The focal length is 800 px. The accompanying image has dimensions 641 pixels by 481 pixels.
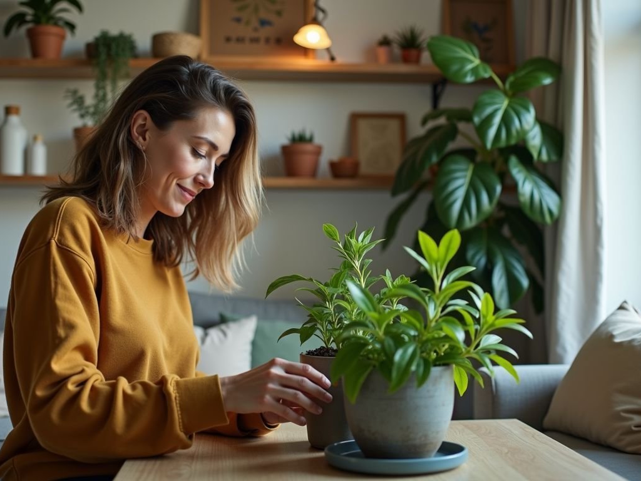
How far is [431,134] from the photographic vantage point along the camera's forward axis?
3.38 meters

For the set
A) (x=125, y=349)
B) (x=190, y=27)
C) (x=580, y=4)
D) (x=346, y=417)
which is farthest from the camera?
(x=190, y=27)

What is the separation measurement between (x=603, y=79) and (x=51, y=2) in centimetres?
245

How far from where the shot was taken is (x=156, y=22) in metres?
3.81

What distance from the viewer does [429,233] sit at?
3.28 meters

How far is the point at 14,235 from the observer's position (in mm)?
3774

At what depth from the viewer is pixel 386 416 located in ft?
3.47

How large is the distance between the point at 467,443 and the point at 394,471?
0.77ft

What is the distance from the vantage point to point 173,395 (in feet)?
3.81

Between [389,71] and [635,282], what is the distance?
1.42 m

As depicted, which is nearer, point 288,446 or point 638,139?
point 288,446

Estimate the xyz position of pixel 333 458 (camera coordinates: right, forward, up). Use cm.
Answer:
(2, 109, -30)

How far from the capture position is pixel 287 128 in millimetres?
3857

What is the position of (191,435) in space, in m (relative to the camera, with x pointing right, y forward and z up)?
(-0.21, 1.28, -0.31)

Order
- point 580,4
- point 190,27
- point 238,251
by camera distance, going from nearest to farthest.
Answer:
point 238,251 < point 580,4 < point 190,27

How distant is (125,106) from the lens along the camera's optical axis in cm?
157

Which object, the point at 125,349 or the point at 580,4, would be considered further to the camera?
the point at 580,4

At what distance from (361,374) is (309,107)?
296 centimetres

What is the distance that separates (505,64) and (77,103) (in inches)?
79.3

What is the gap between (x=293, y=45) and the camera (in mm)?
3768

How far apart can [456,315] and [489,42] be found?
1428mm

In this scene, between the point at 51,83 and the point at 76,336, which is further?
the point at 51,83

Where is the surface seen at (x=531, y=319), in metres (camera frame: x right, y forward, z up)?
(0.99, 3.73, -0.37)
